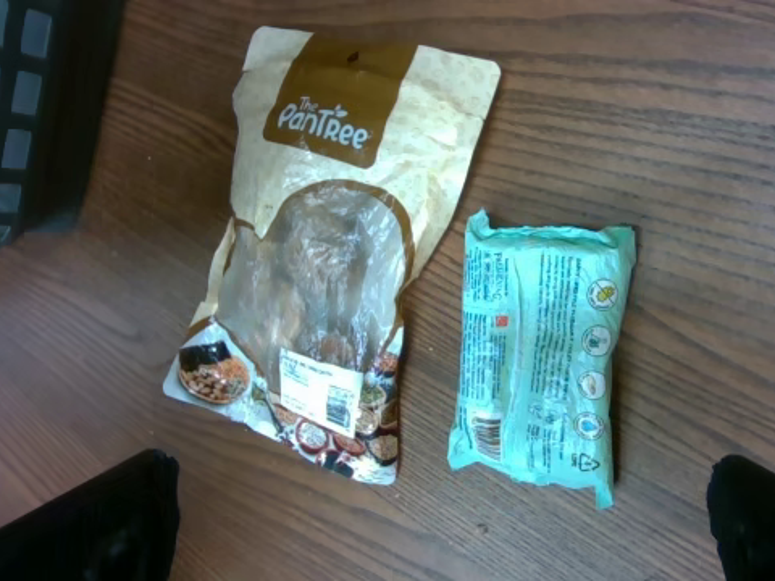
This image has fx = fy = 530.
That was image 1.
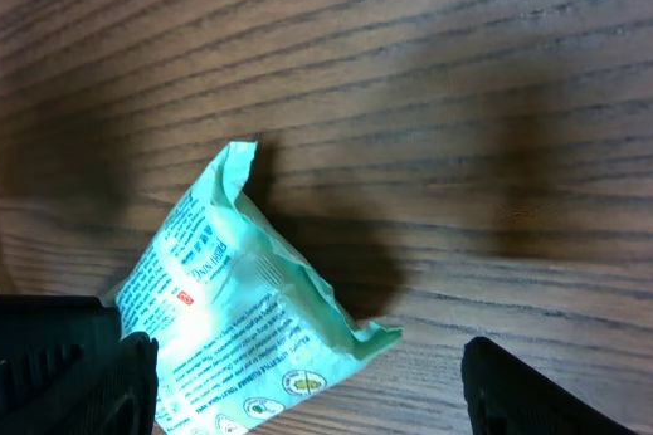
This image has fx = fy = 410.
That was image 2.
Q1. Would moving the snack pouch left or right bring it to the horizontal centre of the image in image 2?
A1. Right.

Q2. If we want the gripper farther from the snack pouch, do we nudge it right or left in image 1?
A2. Left.

